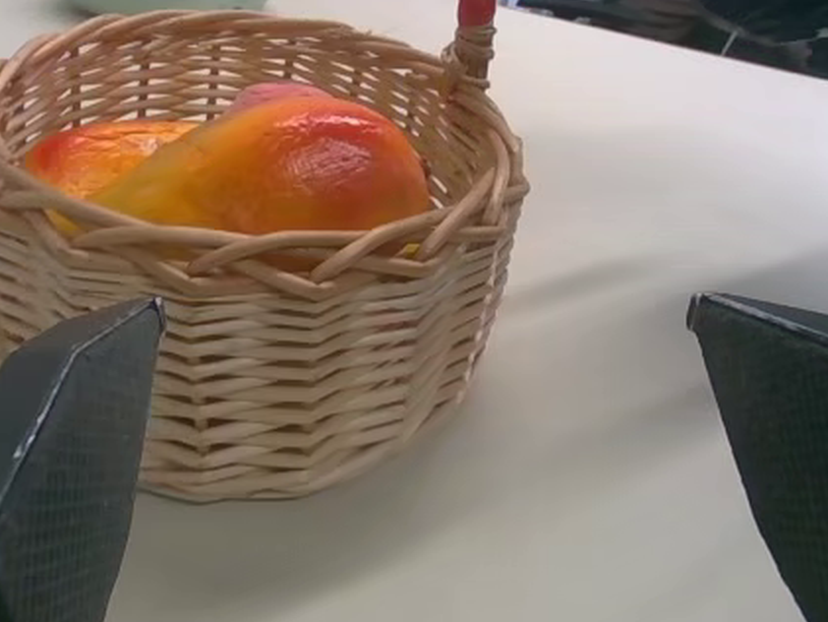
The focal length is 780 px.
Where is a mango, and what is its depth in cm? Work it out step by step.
Location: (303, 162)
Opposite edges: (133, 170), (418, 159)
Size in pixels = sqrt((418 - 133)^2 + (170 - 159)^2) = 285 px
Actual size: about 9.7 cm
Depth = focal length * actual size / size in pixels = 780 * 9.7 / 285 = 26.5 cm
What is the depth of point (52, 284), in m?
0.217
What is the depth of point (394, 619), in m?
0.218
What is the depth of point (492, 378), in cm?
30.4
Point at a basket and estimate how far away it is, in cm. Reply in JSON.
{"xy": [315, 349], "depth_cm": 21.9}
